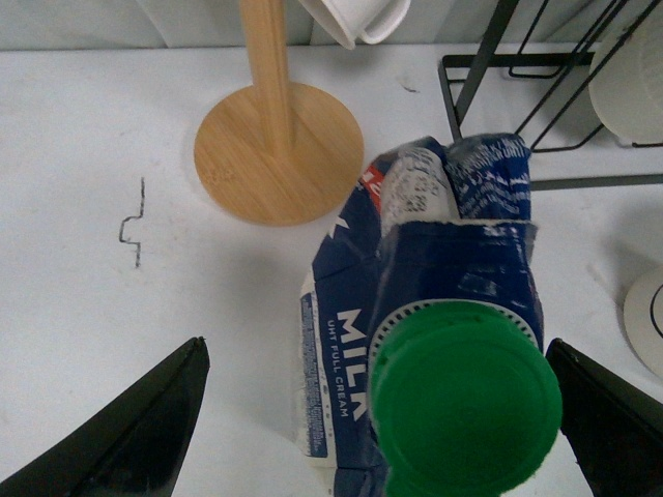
The gap between the jaw tips and the round green screw cap at (466, 398) is about 39 millimetres.
The lateral offset of the cup at (369, 21) from the gripper fingertips is 11 millimetres to the right.
The approach depth from the fingertips to the cup at (369, 21) is about 174 millimetres.
